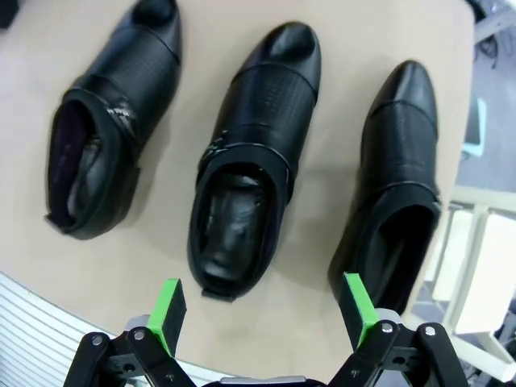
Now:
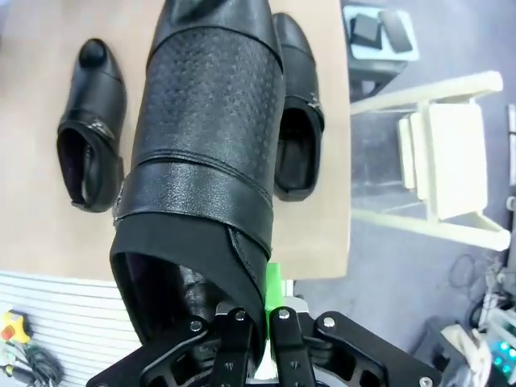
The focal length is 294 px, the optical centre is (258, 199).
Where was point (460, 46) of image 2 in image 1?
[511, 150]
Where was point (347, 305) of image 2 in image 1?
hidden
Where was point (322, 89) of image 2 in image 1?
hidden
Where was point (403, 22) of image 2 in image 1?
[479, 113]
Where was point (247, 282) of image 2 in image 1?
on the gripper
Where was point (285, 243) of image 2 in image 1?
[315, 347]
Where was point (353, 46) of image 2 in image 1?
hidden
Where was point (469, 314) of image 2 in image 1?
out of view
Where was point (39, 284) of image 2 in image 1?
out of view
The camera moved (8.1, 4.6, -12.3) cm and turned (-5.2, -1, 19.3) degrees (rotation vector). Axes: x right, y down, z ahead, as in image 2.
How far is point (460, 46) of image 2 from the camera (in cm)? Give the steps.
Same point in image 1: (511, 150)
Lens distortion: too large to triangulate
Depth by eye ≈ 124.4 cm
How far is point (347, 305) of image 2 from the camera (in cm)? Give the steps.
Same point in image 1: hidden, so can't triangulate
Depth by eye ≈ 143.5 cm
